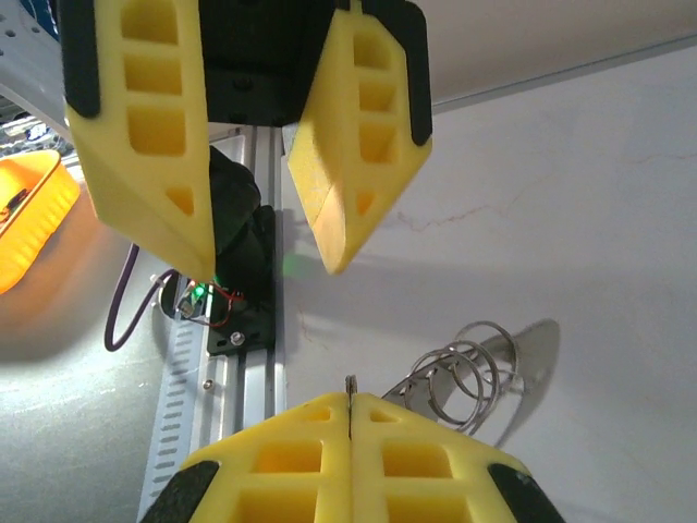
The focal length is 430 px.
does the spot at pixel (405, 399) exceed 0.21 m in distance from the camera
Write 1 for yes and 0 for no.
1
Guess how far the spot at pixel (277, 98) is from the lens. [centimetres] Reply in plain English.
Relative to the camera, the spot at pixel (277, 98) sits at a depth of 15 cm.
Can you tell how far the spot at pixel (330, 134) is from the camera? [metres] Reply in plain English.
From where the picture was taken, the spot at pixel (330, 134) is about 0.11 m away.
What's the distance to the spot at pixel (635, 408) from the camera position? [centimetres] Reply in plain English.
The spot at pixel (635, 408) has a depth from the camera of 31 cm.
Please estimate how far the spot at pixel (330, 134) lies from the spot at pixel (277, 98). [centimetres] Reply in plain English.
As the crow flies, the spot at pixel (330, 134) to the spot at pixel (277, 98) is 5 cm.
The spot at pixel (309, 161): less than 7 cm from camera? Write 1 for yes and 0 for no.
0
